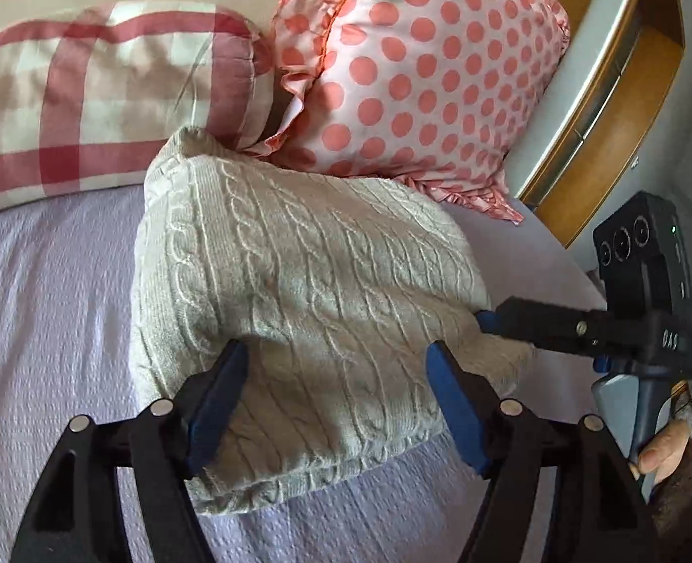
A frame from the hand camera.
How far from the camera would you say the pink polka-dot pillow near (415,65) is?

251 mm

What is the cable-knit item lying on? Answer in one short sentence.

It is lying on a bed covered with a light purple-grey sheet.

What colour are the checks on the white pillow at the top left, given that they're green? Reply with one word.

Red

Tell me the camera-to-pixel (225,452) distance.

85 mm

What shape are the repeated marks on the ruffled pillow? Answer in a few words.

Round dots

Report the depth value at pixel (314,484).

114 mm

